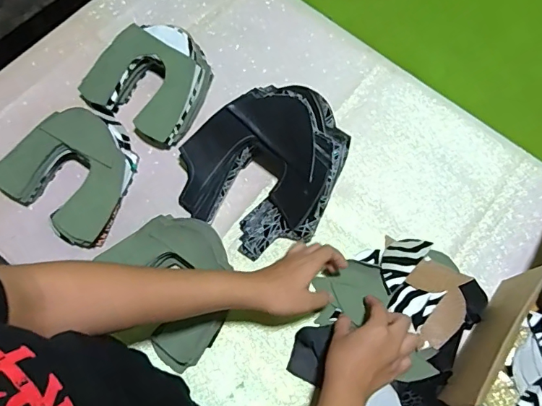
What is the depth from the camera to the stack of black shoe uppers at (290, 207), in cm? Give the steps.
Edges: (259, 87), (258, 258)
Physical span across the view: about 22.7 cm
Span in the image = sqrt((259 - 258)^2 + (258 - 87)^2) = 171 px
Focal length: about 450 px
Depth = focal length * physical span / span in the image = 450 * 22.7 / 171 = 59.7 cm
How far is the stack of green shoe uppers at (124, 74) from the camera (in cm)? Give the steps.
Edges: (100, 55), (196, 116)
Physical span across the view: about 16.6 cm
Span in the image = sqrt((196 - 100)^2 + (116 - 55)^2) = 114 px
Depth = focal length * physical span / span in the image = 450 * 16.6 / 114 = 65.5 cm
